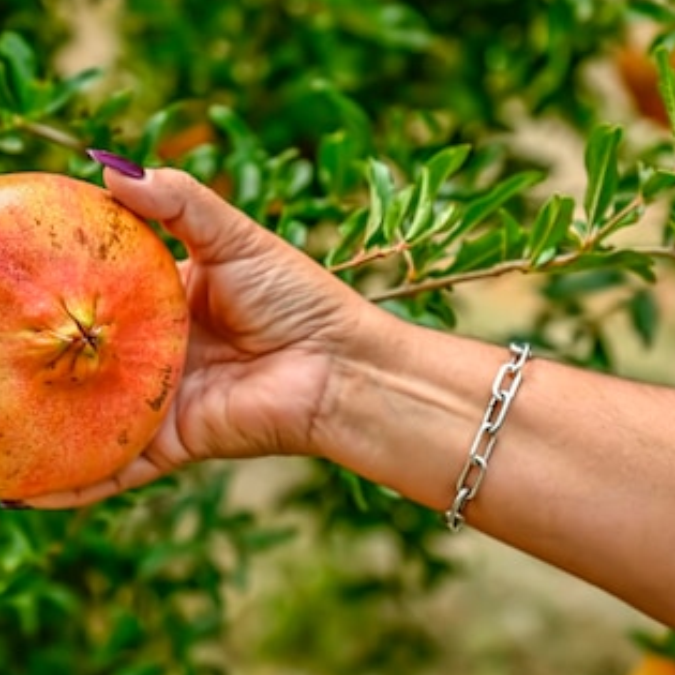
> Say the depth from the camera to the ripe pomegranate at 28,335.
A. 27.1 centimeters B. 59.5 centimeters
B.
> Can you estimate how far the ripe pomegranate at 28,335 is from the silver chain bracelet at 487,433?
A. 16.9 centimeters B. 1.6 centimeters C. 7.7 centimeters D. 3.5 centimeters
A.
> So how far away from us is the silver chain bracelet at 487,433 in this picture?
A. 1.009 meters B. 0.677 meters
B.
